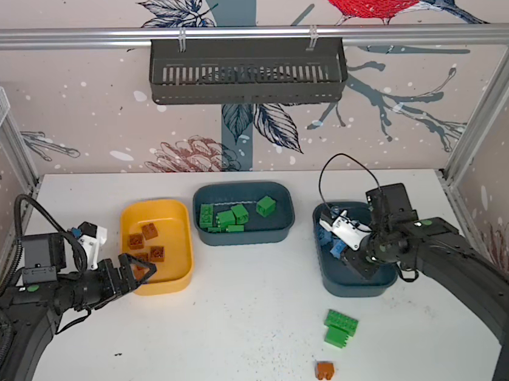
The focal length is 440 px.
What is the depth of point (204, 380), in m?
0.877
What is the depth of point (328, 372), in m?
0.860
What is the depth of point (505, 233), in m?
1.045
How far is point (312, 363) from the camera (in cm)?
89.5
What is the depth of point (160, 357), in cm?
91.0
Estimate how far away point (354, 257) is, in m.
0.822
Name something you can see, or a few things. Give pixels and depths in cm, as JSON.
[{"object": "long green lego brick", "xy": [206, 210], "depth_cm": 114.4}, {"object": "green lego", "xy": [335, 337], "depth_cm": 92.6}, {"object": "green lego", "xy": [340, 321], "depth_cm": 94.2}, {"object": "yellow plastic bin", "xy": [159, 231], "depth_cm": 111.6}]
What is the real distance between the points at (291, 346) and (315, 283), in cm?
16.9
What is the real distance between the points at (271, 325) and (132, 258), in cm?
36.2
